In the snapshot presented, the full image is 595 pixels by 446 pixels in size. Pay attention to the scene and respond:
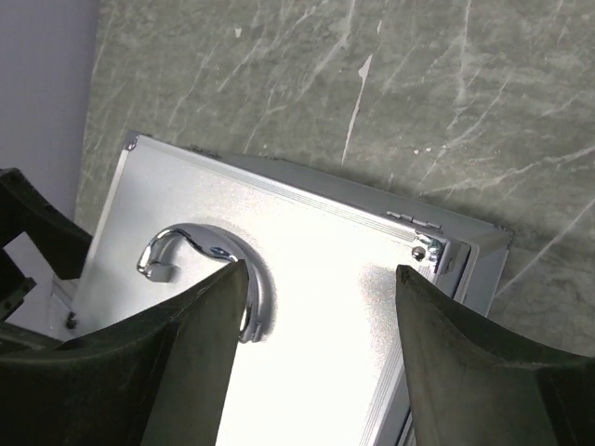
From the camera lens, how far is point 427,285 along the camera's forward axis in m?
0.113

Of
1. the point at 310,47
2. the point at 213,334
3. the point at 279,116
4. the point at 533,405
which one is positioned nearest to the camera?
the point at 533,405

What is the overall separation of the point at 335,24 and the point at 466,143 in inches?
6.82

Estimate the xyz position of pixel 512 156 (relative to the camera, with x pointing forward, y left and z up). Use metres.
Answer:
(0.284, -0.159, 0.049)

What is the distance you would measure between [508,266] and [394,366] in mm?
173

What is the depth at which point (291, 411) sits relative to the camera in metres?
0.196

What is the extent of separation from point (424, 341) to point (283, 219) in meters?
0.125

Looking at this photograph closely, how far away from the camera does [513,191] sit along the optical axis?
28.5cm

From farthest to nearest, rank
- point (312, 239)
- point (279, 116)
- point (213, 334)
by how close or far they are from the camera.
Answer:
point (279, 116) → point (312, 239) → point (213, 334)

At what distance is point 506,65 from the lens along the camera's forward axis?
0.283 meters

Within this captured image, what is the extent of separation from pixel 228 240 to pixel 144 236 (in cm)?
7.8

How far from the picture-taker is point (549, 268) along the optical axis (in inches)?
10.71

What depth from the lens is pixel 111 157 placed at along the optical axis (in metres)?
0.647

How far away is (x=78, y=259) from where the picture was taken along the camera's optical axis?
1.151 feet

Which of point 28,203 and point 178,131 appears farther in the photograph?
point 178,131

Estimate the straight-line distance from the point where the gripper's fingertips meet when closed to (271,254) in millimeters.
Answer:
68

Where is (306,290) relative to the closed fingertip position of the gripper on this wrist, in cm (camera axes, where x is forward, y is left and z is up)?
(4.8, 0.3, -1.5)

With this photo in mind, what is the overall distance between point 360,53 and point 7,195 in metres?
0.311

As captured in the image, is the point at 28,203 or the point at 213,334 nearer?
the point at 213,334

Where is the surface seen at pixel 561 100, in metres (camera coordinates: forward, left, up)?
(0.262, -0.183, 0.085)

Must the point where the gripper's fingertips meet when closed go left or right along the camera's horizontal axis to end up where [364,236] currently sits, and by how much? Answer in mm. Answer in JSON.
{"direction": "right", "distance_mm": 22}

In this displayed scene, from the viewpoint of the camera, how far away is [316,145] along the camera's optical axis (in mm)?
397

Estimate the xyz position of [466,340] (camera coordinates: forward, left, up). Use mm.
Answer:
(75, -32, -23)

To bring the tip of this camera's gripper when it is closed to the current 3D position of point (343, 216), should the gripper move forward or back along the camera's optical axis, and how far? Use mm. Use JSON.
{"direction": "forward", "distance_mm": 40}

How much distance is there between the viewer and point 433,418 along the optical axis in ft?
0.286

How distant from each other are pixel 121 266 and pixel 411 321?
0.237 m
